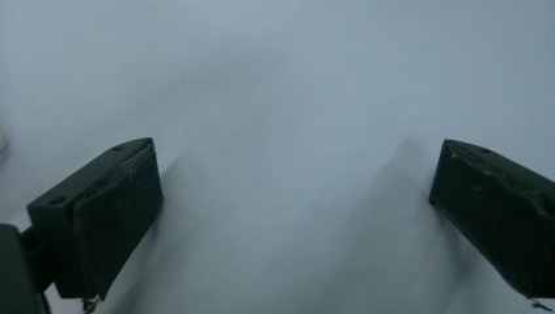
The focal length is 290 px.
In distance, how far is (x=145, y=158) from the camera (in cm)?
7.7

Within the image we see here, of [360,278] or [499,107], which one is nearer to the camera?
[360,278]

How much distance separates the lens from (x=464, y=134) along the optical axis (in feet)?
0.371

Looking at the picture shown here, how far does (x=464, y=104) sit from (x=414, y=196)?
0.050 meters

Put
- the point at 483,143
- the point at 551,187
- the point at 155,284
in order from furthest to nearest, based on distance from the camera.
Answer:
the point at 483,143 → the point at 155,284 → the point at 551,187

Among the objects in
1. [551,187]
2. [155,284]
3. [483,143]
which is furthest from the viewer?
[483,143]

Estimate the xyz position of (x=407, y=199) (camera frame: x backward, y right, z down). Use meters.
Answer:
(-0.101, 0.047, 0.015)

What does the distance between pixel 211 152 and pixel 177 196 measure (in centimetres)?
2.0

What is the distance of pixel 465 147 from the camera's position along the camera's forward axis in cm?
7.9

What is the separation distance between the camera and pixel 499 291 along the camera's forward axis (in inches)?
3.43

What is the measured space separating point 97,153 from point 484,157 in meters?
0.122

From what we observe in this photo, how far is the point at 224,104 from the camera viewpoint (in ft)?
0.373

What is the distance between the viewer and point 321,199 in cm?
10.0

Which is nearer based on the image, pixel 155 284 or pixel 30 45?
pixel 155 284

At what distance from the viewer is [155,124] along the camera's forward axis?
109 mm

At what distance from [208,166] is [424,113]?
0.089 meters

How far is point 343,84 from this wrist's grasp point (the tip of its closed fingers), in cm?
4.3

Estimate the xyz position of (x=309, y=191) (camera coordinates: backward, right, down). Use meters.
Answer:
(-0.101, 0.011, 0.012)

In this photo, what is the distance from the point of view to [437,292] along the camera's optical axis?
0.295 feet

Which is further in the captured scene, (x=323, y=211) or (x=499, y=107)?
(x=499, y=107)

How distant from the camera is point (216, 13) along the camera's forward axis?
13.3cm

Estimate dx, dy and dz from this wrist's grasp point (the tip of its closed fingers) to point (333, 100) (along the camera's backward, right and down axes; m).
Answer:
(-0.003, 0.013, -0.031)

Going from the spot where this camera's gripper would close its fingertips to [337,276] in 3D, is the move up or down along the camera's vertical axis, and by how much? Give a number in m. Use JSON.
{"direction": "down", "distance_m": 0.031}

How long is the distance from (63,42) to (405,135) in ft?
0.492

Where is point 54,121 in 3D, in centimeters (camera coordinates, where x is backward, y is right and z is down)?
(-10.8, -8.5, -1.4)

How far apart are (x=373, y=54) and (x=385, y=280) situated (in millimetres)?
94

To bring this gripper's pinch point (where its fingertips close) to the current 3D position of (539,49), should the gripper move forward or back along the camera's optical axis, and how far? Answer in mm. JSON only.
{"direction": "forward", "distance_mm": 20}
